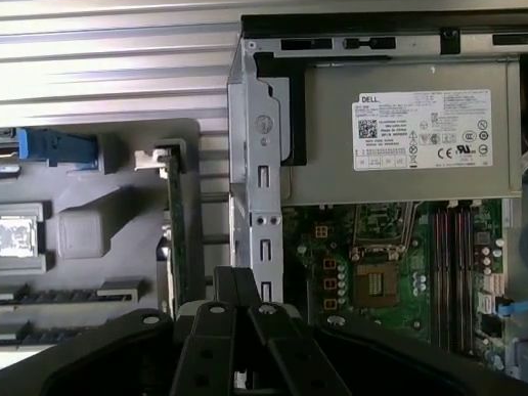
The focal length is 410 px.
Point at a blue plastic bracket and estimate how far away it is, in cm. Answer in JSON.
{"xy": [51, 145], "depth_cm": 24.7}
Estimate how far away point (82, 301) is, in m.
0.354
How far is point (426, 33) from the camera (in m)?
0.210
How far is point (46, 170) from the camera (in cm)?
37.2
